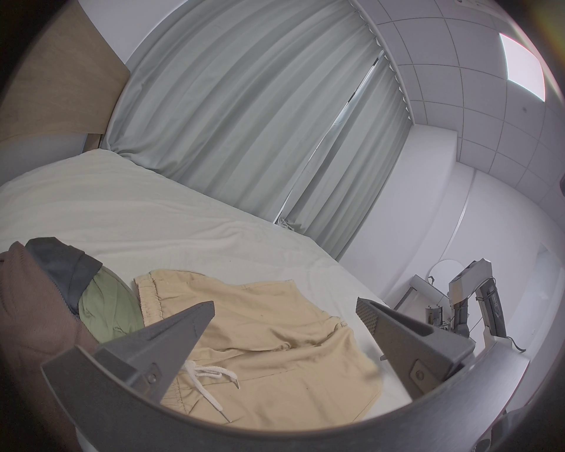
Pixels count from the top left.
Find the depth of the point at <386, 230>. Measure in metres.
About 1.925 m.
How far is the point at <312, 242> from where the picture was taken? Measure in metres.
About 1.625 m.
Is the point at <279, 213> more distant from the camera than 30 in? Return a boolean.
True
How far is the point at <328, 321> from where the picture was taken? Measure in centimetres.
About 37.8 cm.
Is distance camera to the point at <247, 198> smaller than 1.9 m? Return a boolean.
True
